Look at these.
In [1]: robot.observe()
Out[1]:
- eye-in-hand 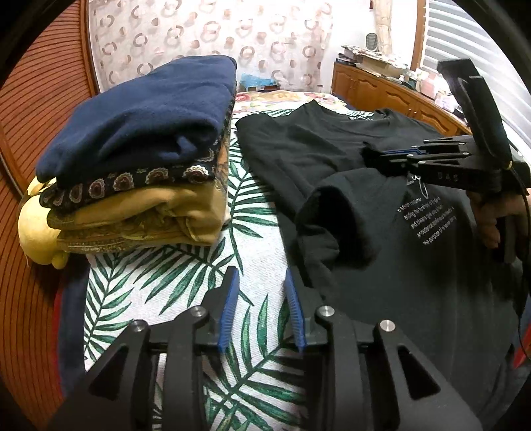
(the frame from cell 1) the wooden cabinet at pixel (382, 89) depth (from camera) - 122.9 cm.
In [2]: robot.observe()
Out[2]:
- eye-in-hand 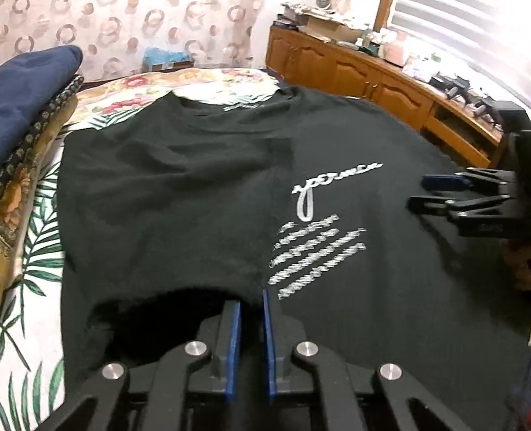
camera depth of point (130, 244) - 15.2 cm.
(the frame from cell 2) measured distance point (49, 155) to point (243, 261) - 24.9 cm.
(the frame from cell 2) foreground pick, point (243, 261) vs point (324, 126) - Point (243, 261).
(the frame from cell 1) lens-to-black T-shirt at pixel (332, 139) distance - 23.2 cm.
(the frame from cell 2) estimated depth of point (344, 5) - 154.8 cm.
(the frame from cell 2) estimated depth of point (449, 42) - 114.4 cm.
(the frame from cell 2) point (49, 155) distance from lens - 22.0 cm.
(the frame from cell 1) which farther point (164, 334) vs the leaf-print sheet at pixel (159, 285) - The leaf-print sheet at pixel (159, 285).
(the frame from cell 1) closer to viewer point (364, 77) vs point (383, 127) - Point (383, 127).
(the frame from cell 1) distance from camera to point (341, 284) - 11.8 cm.
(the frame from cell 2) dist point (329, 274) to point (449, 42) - 187.4 cm.
